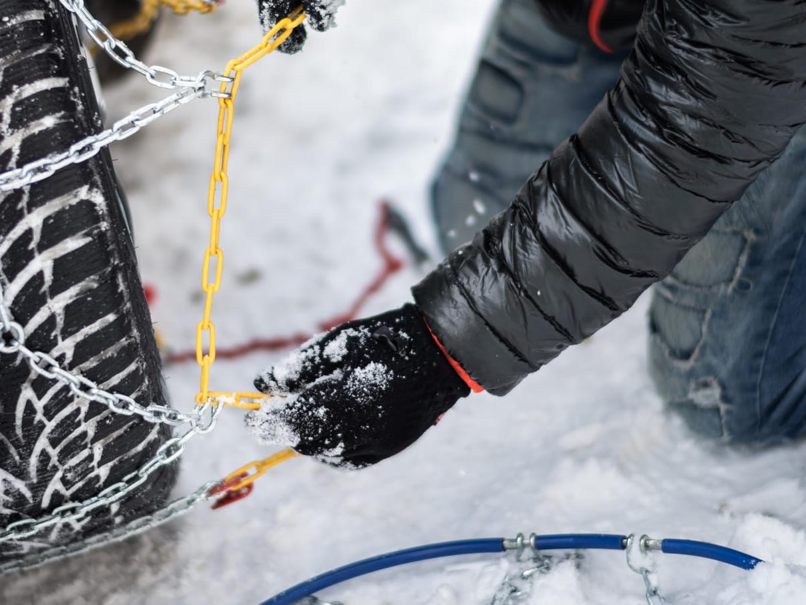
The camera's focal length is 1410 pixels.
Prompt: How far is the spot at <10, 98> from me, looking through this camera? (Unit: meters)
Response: 0.890

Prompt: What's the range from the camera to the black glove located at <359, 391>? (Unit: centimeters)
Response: 98.0

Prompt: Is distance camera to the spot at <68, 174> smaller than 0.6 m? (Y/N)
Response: N

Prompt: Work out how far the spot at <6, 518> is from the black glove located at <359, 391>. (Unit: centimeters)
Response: 26.1

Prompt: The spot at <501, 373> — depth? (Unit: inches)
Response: 38.7

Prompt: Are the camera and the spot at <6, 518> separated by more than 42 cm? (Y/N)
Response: Y

